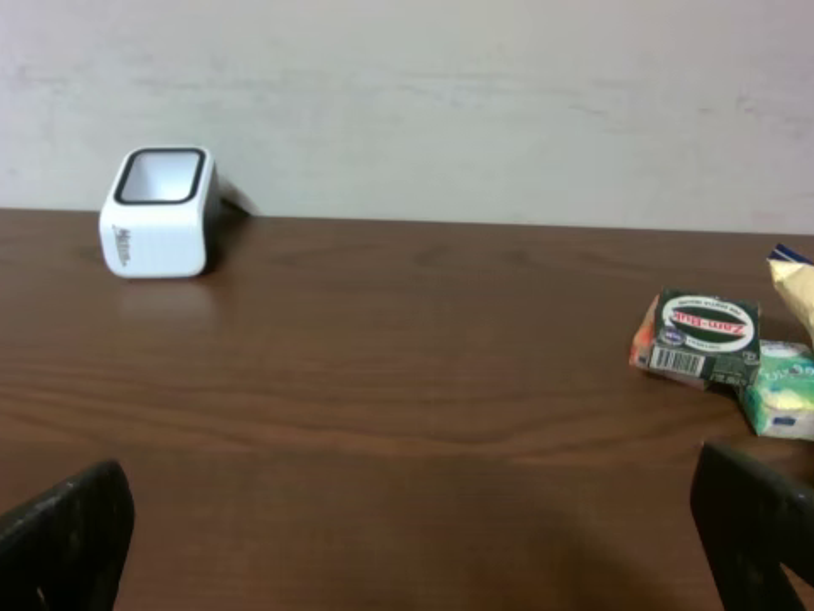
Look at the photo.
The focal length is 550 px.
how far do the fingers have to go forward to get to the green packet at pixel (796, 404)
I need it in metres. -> Around 0.207 metres
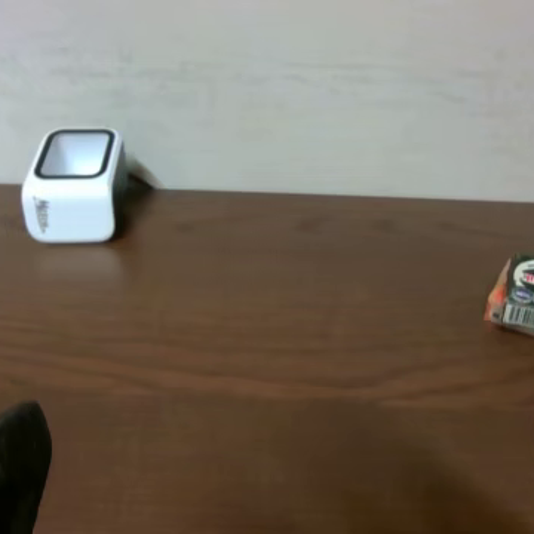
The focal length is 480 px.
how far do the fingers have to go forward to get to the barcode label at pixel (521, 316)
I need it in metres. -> Around 0.250 metres
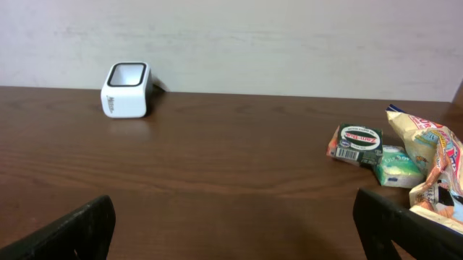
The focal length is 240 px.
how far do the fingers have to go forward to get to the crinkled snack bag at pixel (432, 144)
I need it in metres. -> Around 0.198 metres
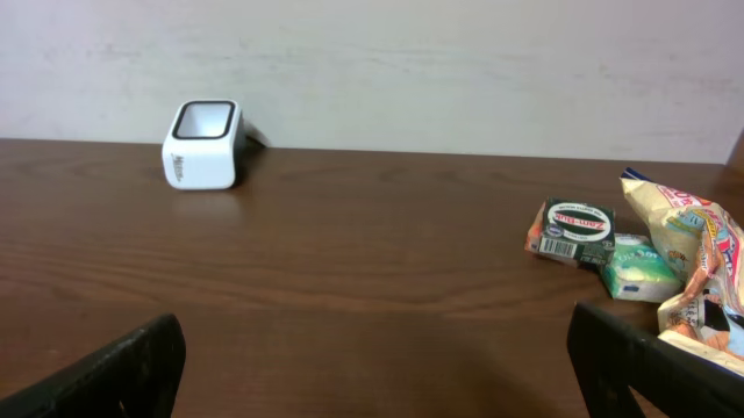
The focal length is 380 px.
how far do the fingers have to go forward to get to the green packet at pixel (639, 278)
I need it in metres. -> Around 0.206 metres
